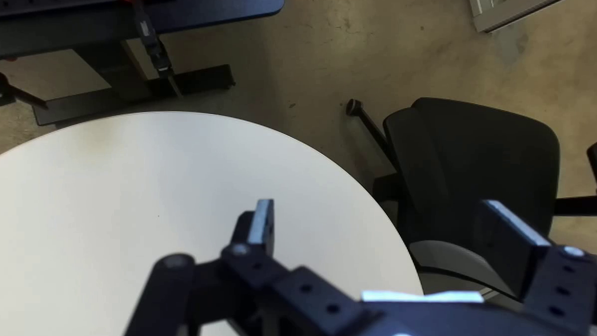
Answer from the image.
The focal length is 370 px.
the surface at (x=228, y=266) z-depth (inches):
4.3
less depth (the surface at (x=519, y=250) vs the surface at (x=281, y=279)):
surface at (x=281, y=279)
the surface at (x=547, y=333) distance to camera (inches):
2.9
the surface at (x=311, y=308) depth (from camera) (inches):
3.4
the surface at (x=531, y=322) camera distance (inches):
3.1
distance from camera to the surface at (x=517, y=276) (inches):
5.1
